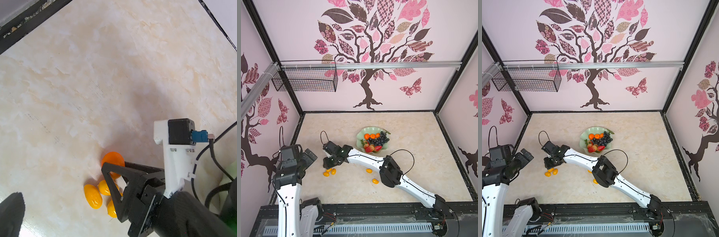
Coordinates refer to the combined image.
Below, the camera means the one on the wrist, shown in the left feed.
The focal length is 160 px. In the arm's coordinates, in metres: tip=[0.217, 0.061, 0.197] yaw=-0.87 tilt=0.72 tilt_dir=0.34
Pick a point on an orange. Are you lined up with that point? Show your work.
Orange: at (112, 159)
Going straight down, the gripper lands at: (62, 166)
Gap right in the picture ≈ 0.081 m
Gap up in the picture ≈ 0.010 m
Picture right, in the arm's axes = (cos(yaw), sin(yaw)) = (cos(-0.87), sin(-0.87)) = (0.645, -0.764)
Picture up, in the arm's axes = (-sin(yaw), cos(yaw)) = (0.764, 0.645)
Move = gap right * picture right + gap up * picture up = 0.081 * (0.645, -0.764) + 0.010 * (0.764, 0.645) = (0.060, -0.055) m
Target = tip + move = (0.217, 0.061) + (0.060, -0.055) = (0.277, 0.006) m
Distance to move = sqrt(0.060^2 + (-0.055)^2) = 0.081 m
Lined up (within 0.02 m)? 0.081 >= 0.02, so no
